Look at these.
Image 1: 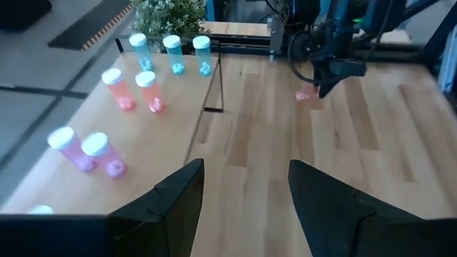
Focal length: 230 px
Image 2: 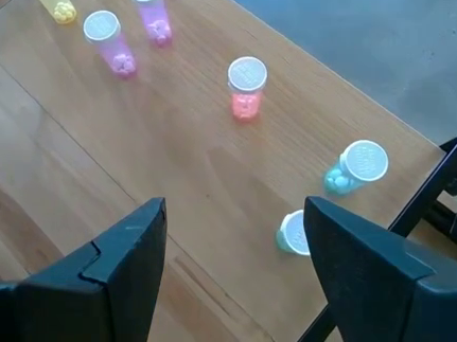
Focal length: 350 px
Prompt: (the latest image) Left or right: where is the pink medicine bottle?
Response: left

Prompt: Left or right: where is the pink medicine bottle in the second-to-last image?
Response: left

